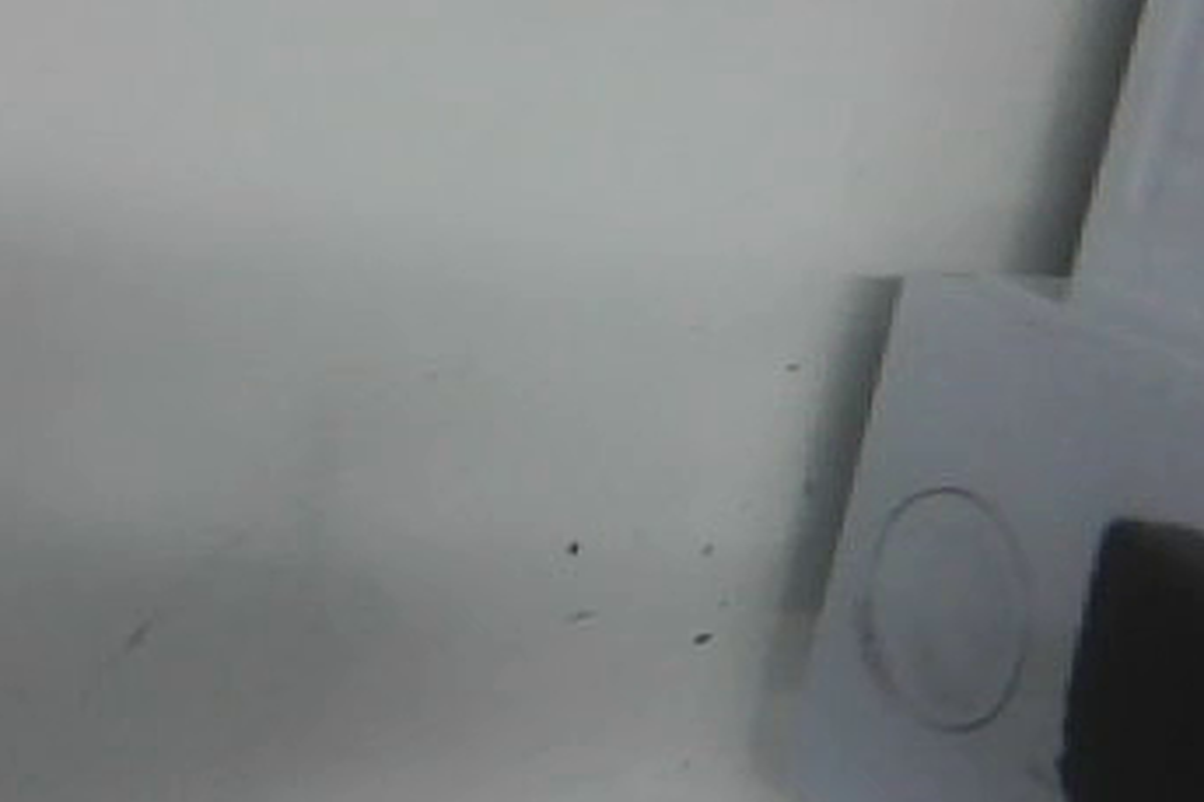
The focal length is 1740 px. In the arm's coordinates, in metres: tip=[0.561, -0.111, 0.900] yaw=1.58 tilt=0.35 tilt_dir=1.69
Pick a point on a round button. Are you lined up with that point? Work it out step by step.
Round button: at (946, 593)
Spot straight below the gripper: (71, 110)
Gap right in the image ~ 0.122 m
Gap up in the image ~ -0.076 m
Image right, in the arm's axes = (cos(yaw), sin(yaw)) = (cos(1.58), sin(1.58)) = (-0.009, 1.000)
Image up, in the arm's axes = (-sin(yaw), cos(yaw)) = (-1.000, -0.009)
Move = gap right * image right + gap up * image up = 0.122 * (-0.009, 1.000) + (-0.076) * (-1.000, -0.009) = (0.075, 0.123) m
Target = tip + move = (0.561, -0.111) + (0.075, 0.123) = (0.636, 0.012) m
Distance to move = sqrt(0.075**2 + 0.123**2) = 0.144 m
Lined up (within 0.02 m)? 0.144 >= 0.02, so no
